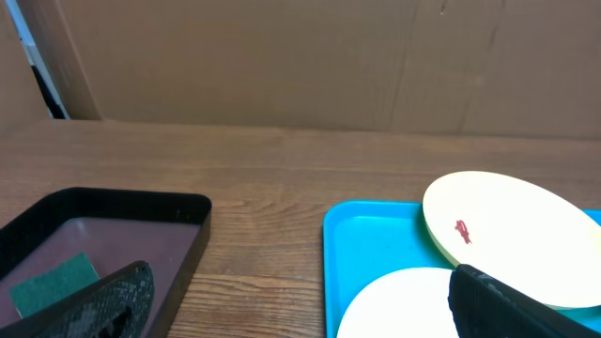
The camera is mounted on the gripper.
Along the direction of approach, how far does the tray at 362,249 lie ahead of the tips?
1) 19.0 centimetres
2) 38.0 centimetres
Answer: 1
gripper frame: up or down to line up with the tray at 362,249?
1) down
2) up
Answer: 1
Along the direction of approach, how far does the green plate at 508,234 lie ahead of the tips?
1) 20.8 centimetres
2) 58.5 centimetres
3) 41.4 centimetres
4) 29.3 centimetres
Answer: 1
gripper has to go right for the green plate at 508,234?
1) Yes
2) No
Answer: 1
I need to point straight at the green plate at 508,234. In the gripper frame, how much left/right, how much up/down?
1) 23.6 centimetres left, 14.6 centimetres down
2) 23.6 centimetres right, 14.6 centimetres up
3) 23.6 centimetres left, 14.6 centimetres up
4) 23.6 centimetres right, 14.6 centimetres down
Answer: 4
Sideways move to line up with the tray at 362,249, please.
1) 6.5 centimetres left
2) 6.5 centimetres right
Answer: 2
